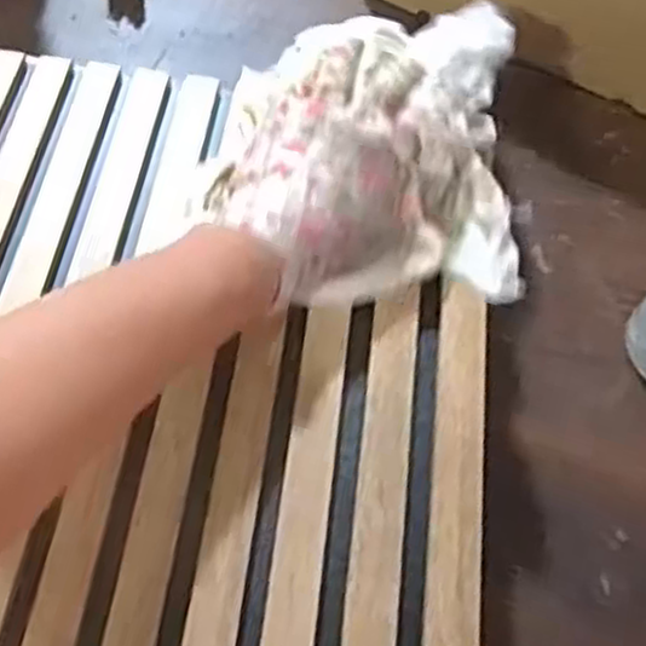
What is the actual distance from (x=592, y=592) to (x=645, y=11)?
14.15 inches

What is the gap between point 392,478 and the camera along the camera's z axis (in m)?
0.422

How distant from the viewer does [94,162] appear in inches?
19.40

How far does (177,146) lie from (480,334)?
192 mm

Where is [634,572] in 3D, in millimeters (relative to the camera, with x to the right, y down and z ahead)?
(157, 124, 525)

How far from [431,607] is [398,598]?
0.014 metres

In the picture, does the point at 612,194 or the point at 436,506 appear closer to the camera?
the point at 436,506

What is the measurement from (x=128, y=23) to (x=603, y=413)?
43.6 centimetres

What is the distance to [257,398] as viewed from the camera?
434 millimetres

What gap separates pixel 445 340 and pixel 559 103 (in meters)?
0.278

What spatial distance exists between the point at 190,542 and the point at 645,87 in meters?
0.446

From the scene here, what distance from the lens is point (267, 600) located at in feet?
1.295

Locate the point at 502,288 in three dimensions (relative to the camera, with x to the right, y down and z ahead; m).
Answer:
(0.087, -0.019, 0.468)

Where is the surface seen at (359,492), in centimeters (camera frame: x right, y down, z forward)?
(1.4, 7.2, 42.0)

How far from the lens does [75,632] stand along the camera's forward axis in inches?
15.00

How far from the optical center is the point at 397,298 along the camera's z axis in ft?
1.510

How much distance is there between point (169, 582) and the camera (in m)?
0.394

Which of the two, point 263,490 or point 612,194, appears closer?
point 263,490

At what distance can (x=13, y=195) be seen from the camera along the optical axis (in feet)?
1.566

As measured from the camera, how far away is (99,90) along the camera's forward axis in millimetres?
515
